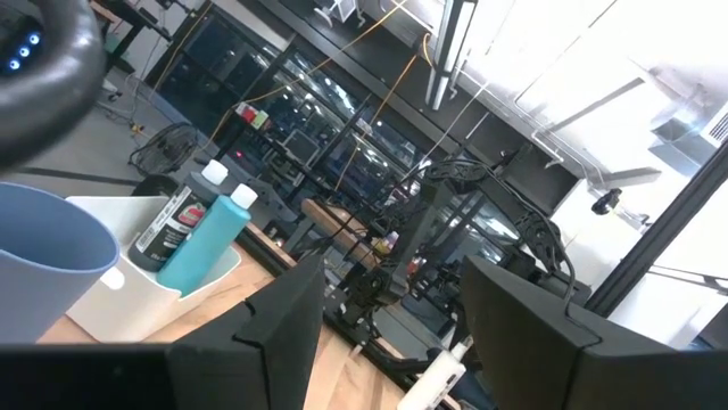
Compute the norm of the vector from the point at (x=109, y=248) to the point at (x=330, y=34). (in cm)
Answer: ~489.7 centimetres
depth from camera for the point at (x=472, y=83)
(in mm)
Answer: ~4516 millimetres
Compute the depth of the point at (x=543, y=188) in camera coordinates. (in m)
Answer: ~4.542 metres
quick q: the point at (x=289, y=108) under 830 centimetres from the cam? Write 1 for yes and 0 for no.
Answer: 1
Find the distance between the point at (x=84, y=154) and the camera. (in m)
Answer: ~2.492 metres
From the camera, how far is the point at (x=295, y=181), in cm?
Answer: ~437.5 centimetres
